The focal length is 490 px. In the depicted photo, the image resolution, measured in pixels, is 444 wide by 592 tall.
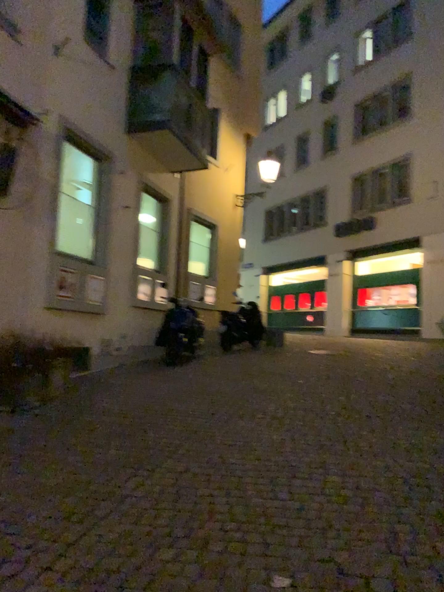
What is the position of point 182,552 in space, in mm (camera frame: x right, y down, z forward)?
(-183, 1257, 2352)

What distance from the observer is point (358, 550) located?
92.7 inches

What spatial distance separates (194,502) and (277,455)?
3.29 feet

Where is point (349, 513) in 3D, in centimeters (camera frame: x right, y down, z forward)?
(71, 125, 274)

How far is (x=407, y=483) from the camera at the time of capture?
10.4 ft

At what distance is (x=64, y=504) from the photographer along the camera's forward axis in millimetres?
2893

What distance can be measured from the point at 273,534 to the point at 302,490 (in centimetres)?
60

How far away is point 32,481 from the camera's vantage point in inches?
126

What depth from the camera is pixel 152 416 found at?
492 centimetres

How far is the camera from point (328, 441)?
405cm

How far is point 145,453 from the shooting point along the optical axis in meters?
3.82

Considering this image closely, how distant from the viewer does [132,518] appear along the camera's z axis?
2740mm

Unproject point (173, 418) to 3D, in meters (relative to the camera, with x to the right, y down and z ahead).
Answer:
(-0.47, 1.27, 4.86)

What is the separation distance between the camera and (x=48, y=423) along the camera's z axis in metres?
4.45
